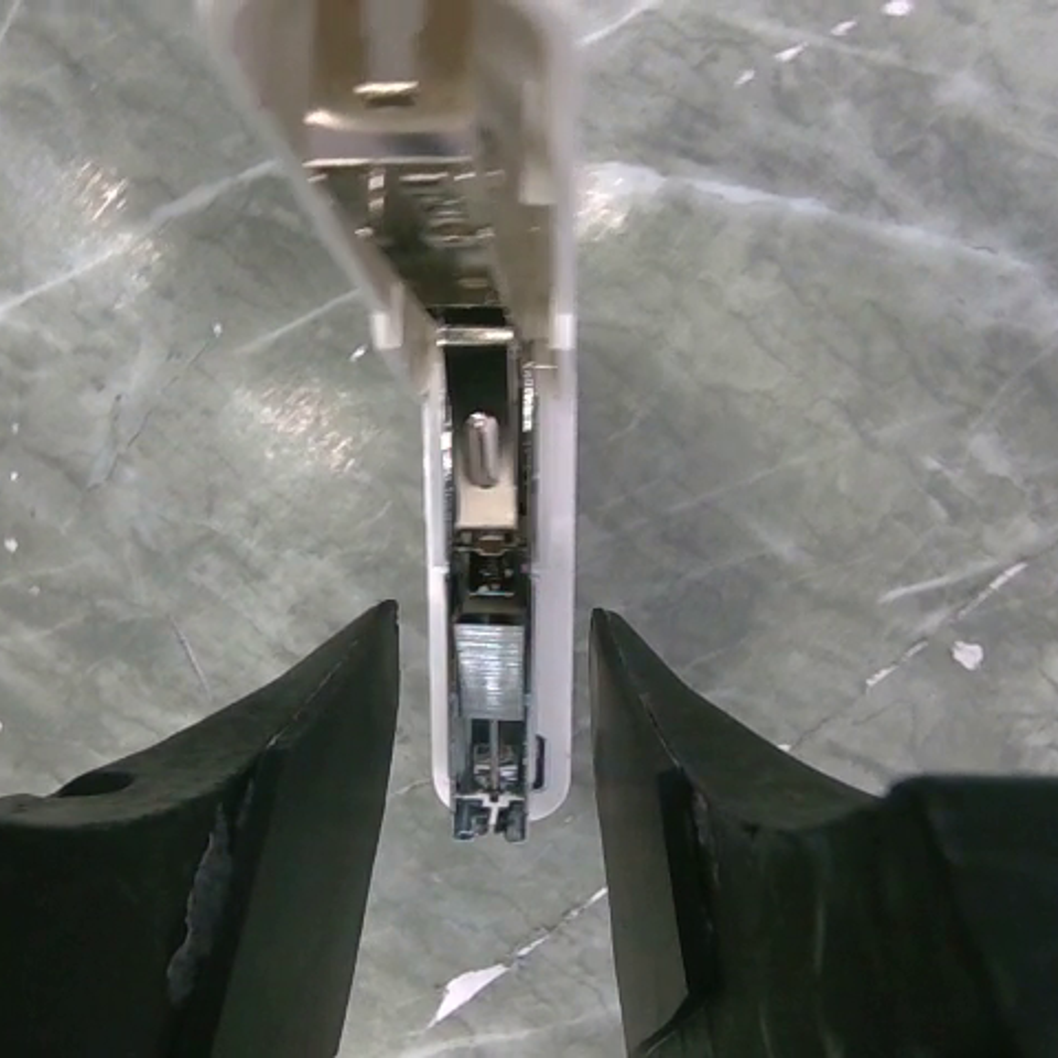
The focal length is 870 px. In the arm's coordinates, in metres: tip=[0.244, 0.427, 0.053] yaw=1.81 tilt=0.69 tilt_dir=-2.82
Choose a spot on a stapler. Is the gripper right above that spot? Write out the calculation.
Stapler: at (419, 115)
Where the gripper would land: (495, 617)
Error right in the picture ≈ 0.003 m
Error up in the picture ≈ 0.065 m
Picture right, in the arm's axes = (cos(yaw), sin(yaw)) = (cos(1.81), sin(1.81)) = (-0.237, 0.972)
Picture up, in the arm's axes = (-sin(yaw), cos(yaw)) = (-0.972, -0.237)
Move = error right × picture right + error up × picture up = 0.003 × (-0.237, 0.972) + 0.065 × (-0.972, -0.237) = (-0.064, -0.012) m
New position = tip + move = (0.244, 0.427) + (-0.064, -0.012) = (0.180, 0.415) m
Length of the move = √((-0.064)² + (-0.012)²) = 0.065 m
Lined up (within 0.02 m)? 0.065 ≥ 0.02, so no
